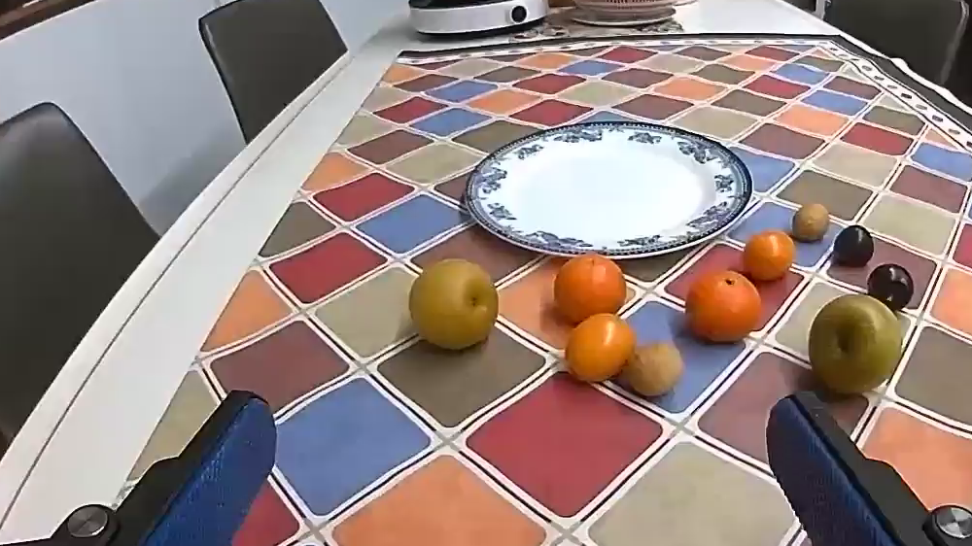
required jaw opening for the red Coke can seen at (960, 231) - Can't see any red Coke can.
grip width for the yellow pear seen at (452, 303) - 0.048 m.
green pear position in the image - (854, 345)
